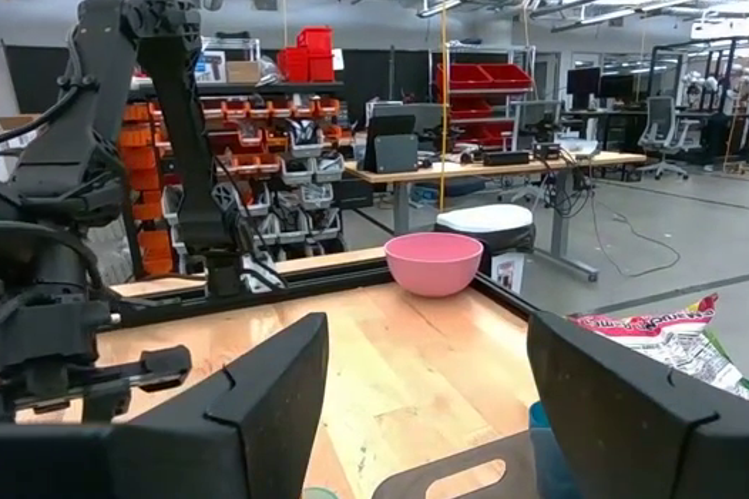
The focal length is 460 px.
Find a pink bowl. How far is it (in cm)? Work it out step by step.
Position in the image: (444, 268)
Opposite edges: (389, 264), (479, 264)
Span in pixels = 479 − 389 = 90 px
Actual span ≈ 13.1 cm
Depth = focal length × actual span ÷ span in pixels = 460 × 13.1 ÷ 90 = 67.0 cm
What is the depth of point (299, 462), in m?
0.08
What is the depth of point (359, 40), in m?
5.12
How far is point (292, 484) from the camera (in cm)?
8.0
